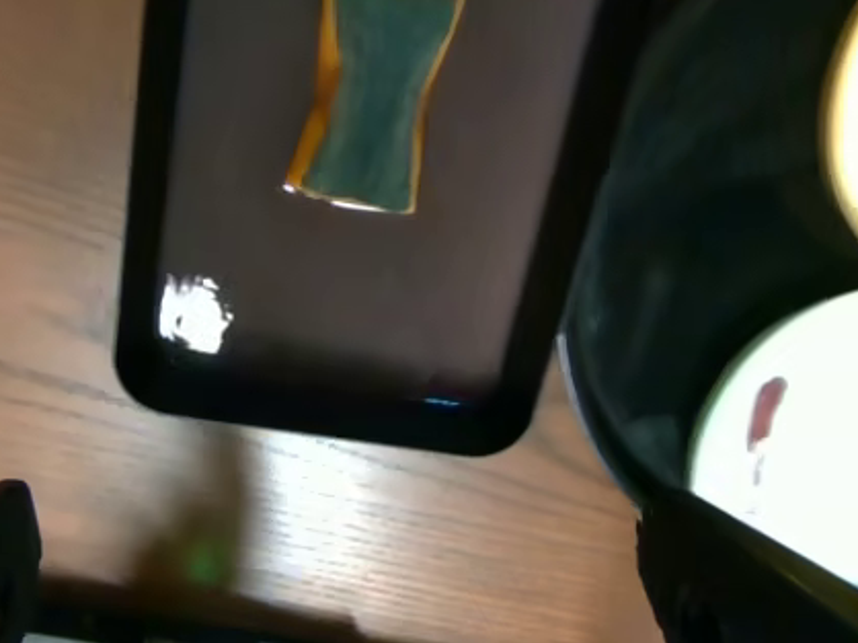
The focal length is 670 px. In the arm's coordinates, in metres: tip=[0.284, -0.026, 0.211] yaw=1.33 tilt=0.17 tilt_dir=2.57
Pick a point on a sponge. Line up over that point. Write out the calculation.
Sponge: pixel (376, 87)
Where the gripper would land: (310, 216)
Error right in the image ≈ 0.026 m
Error up in the image ≈ 0.058 m
Image right, in the arm's axes = (cos(yaw), sin(yaw)) = (cos(1.33), sin(1.33)) = (0.238, 0.971)
Image up, in the arm's axes = (-sin(yaw), cos(yaw)) = (-0.971, 0.238)
Move = error right × image right + error up × image up = 0.026 × (0.238, 0.971) + 0.058 × (-0.971, 0.238) = (-0.050, 0.039) m
Target = tip + move = (0.284, -0.026) + (-0.050, 0.039) = (0.234, 0.013) m
Length of the move = √((-0.050)² + 0.039²) = 0.063 m
Lined up before the move (within 0.02 m)? 0.063 ≥ 0.02, so no
